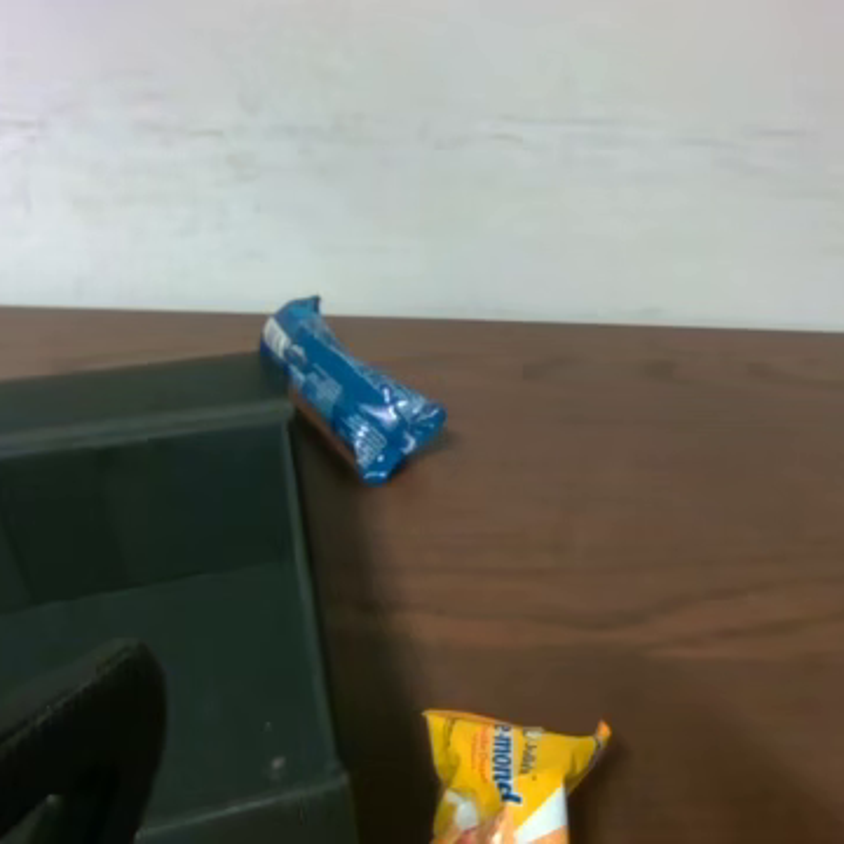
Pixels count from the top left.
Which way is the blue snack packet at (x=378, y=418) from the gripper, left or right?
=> left
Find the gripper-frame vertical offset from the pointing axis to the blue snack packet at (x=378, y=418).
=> down: 10.4 cm
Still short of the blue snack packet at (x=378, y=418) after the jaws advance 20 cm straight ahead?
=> yes
